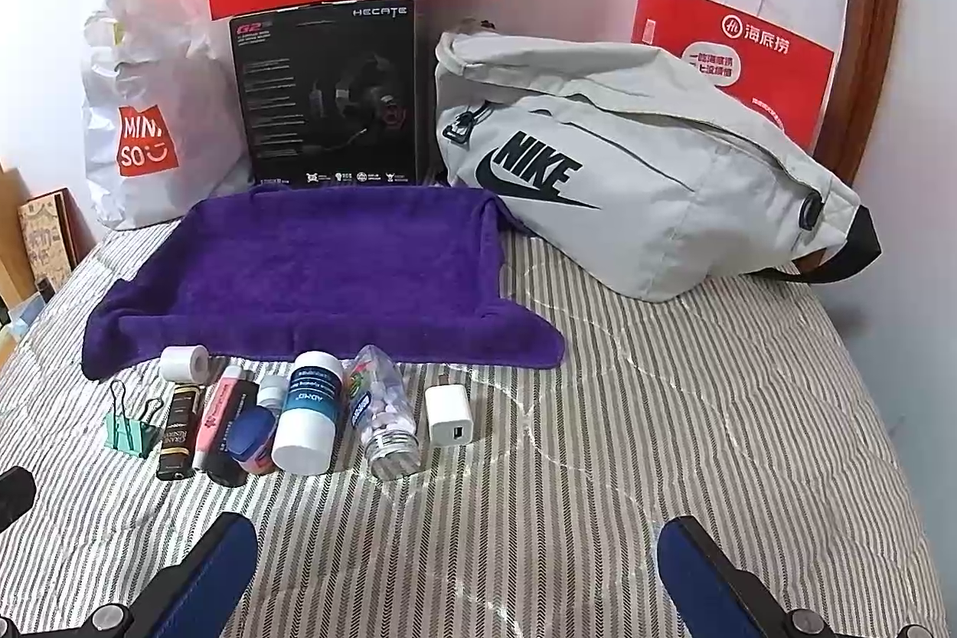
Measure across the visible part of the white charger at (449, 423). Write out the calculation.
True size ≈ 3.8 cm
Endpoints: (443, 384), (453, 445)
Size in the image = √((453 − 443)² + (445 − 384)²) = 62 px
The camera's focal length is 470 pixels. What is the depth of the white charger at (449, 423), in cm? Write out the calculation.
Depth = focal length × true size ÷ size in the image = 470 × 3.8 ÷ 62 = 28.8 cm
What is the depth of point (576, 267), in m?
0.42
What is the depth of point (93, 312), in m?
0.31
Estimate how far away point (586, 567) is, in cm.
24.0
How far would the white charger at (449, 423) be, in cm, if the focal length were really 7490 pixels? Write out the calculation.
Depth = focal length × true size ÷ size in the image = 7490 × 3.8 ÷ 62 = 459.1 cm
